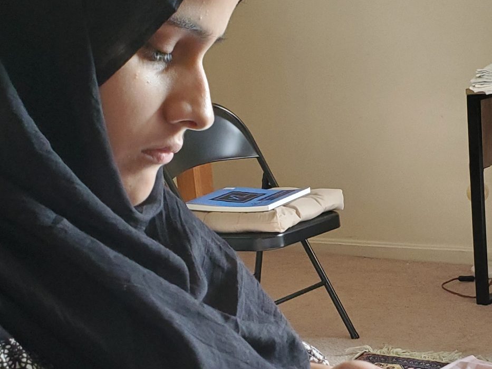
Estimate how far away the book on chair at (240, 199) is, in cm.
293.6
